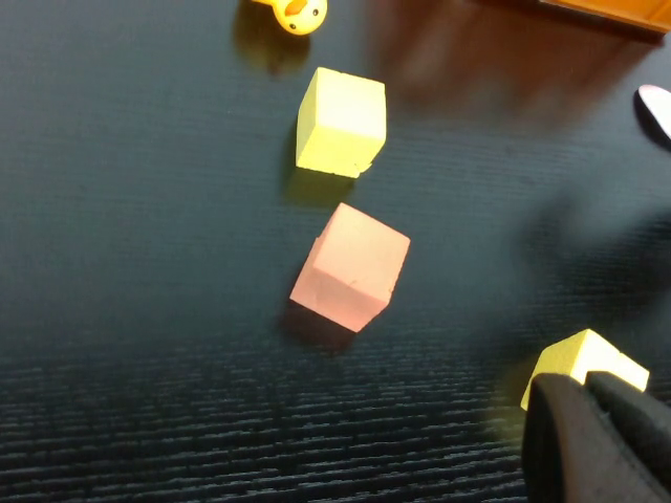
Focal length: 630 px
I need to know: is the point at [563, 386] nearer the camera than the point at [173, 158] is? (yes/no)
yes
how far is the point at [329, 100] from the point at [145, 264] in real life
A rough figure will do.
0.12 metres
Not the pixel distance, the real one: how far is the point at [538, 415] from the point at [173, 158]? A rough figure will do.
0.25 metres
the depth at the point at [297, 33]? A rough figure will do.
0.36 metres
